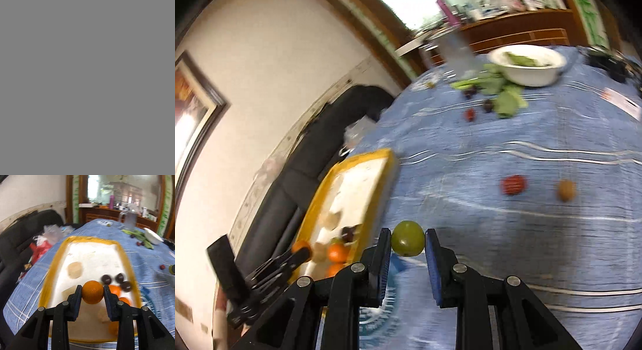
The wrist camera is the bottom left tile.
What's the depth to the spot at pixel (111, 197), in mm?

around 847 mm

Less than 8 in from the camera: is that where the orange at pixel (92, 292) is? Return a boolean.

true

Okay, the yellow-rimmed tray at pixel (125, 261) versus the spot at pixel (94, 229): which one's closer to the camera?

the yellow-rimmed tray at pixel (125, 261)

